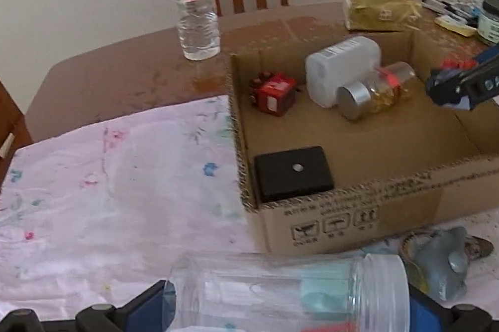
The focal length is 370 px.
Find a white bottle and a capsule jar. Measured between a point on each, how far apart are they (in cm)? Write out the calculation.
White bottle: pixel (342, 68), depth ≈ 38.5 cm
Capsule jar: pixel (376, 91), depth ≈ 38.0 cm
Gap in the image plane ≈ 4.5 cm
Depth gap = 38.5 − 38.0 = 0.5 cm
Straight-line distance = √(gap in the image plane² + depth gap²) = √(4.5² + 0.5²) = 4.5 cm
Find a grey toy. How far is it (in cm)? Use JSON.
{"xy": [444, 262], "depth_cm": 24.0}
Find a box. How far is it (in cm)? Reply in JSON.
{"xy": [389, 203], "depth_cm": 27.0}
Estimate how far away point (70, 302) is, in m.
0.284
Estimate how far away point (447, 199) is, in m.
0.285
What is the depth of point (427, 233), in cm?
30.4
